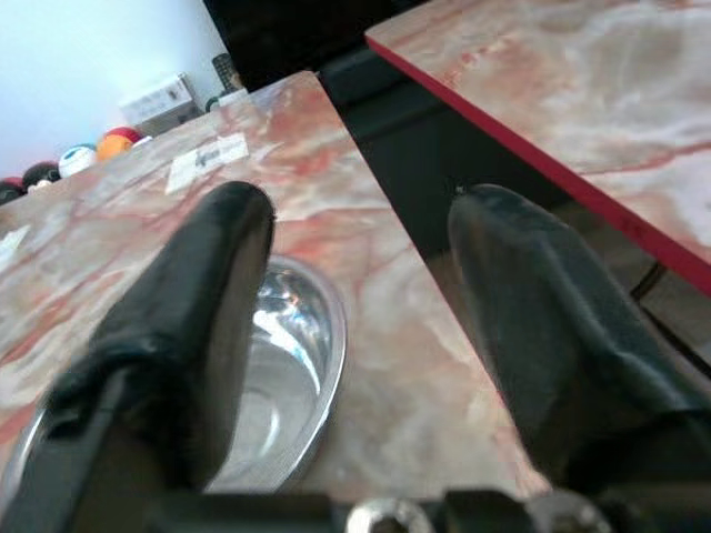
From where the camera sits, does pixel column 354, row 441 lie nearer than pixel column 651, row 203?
yes
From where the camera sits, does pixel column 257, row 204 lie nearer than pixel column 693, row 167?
yes
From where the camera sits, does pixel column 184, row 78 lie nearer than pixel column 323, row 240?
no
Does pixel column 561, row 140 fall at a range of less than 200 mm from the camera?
no
